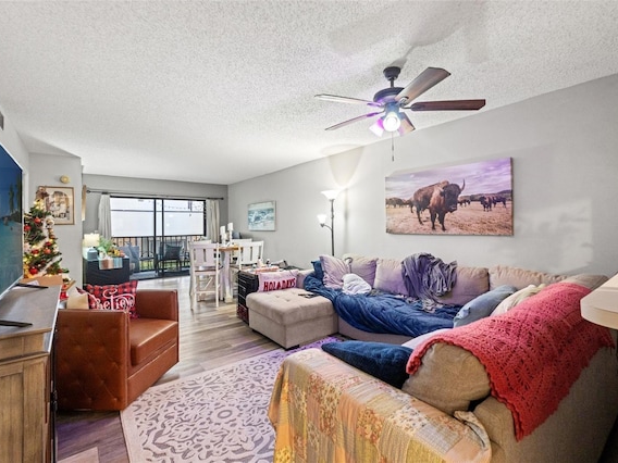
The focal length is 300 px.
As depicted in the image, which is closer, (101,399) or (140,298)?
(101,399)

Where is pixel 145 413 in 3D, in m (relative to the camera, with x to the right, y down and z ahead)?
(-1.15, 1.28, 2.16)

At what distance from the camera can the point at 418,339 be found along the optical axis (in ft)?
7.16

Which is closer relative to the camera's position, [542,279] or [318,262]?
[542,279]

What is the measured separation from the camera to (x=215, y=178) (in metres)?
7.61

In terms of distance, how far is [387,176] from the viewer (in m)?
4.14

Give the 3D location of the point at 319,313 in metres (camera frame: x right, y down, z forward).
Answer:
(0.12, 0.91, 3.37)

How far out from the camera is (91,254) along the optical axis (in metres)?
6.05

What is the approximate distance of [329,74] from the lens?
7.77 ft

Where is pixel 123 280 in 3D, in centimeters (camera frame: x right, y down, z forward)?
(-362, 97, 600)

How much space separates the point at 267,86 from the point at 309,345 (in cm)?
260

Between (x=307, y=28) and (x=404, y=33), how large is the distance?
0.60 metres

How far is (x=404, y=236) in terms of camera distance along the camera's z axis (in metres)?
3.98

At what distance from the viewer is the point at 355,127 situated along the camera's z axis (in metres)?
3.70

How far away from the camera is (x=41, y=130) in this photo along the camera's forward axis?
3.71 metres

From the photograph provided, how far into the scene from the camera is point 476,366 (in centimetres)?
94

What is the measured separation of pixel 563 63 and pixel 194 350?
410cm

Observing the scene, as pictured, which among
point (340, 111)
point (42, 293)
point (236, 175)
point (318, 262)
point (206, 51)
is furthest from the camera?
point (236, 175)

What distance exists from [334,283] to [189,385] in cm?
207

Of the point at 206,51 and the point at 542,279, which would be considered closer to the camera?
the point at 206,51

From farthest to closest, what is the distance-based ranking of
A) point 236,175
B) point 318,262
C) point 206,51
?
point 236,175 > point 318,262 > point 206,51

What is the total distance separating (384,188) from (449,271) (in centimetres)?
152

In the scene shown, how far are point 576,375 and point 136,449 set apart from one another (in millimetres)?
2313
